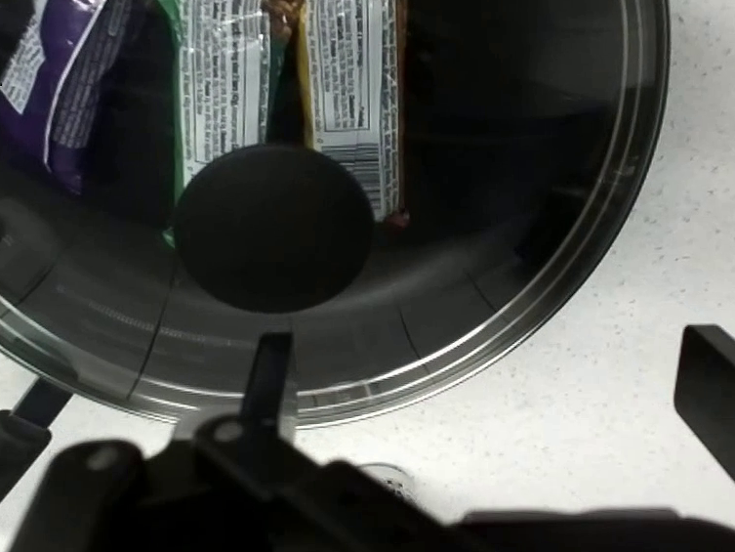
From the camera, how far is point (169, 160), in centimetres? 31 cm
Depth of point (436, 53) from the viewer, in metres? 0.30 m
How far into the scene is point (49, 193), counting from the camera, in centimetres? 31 cm
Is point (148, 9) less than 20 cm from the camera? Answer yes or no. no
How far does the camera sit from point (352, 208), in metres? 0.20 m
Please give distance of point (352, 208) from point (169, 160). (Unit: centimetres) 14 cm
